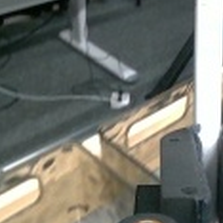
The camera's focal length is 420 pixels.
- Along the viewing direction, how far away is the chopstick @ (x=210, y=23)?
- Roughly 0.11 metres.
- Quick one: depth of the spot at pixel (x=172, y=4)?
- Roughly 2.40 metres.
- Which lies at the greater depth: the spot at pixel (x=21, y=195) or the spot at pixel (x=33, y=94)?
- The spot at pixel (x=33, y=94).
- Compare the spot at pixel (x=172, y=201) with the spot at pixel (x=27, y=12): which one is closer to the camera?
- The spot at pixel (x=172, y=201).
